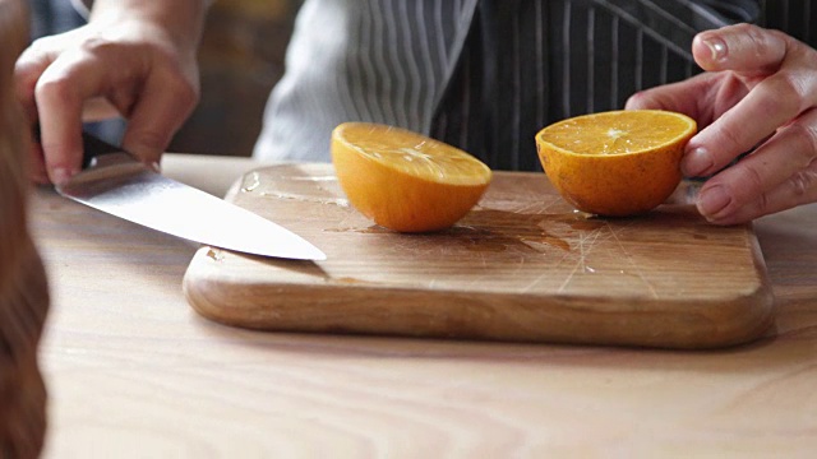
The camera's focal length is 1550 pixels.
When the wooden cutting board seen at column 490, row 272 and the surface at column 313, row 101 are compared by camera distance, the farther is the surface at column 313, row 101.
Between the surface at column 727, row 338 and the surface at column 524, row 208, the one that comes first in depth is the surface at column 727, row 338.
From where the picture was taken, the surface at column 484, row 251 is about 738 mm away.
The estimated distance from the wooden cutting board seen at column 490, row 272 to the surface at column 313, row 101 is 381 mm.
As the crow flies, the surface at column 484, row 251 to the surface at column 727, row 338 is 122 mm.
